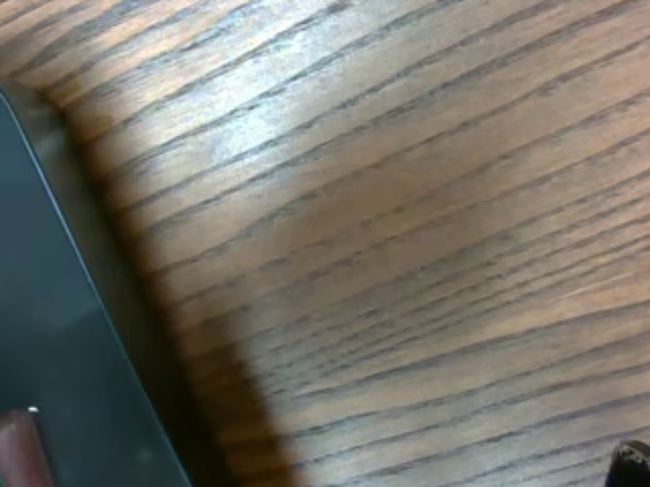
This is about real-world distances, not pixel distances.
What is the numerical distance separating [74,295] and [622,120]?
15.2 centimetres

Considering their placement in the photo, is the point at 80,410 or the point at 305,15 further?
the point at 80,410

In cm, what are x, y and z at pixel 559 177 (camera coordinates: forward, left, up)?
(17.3, -6.0, 1.7)

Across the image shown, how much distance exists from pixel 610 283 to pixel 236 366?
0.339 ft

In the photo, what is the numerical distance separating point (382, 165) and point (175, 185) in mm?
56

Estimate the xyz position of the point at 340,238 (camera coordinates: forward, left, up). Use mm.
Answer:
(177, -4, 1)

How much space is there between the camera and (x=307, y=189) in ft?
0.574

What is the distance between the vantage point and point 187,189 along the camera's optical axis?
17.6 cm

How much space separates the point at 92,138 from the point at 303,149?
5.7 centimetres

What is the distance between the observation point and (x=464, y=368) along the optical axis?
184mm

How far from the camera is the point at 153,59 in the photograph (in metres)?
0.169

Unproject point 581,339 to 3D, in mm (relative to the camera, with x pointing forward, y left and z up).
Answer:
(181, -69, -26)

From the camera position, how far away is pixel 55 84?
171mm

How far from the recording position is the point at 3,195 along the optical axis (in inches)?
6.89

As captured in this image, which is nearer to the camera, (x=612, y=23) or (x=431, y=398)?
(x=612, y=23)

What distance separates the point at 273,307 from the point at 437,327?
4.5 centimetres

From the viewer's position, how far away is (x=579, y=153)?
17.2 cm

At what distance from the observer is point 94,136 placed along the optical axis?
17.4 centimetres

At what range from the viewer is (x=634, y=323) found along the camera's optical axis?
0.591 ft

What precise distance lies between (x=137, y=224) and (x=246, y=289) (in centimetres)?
3.5
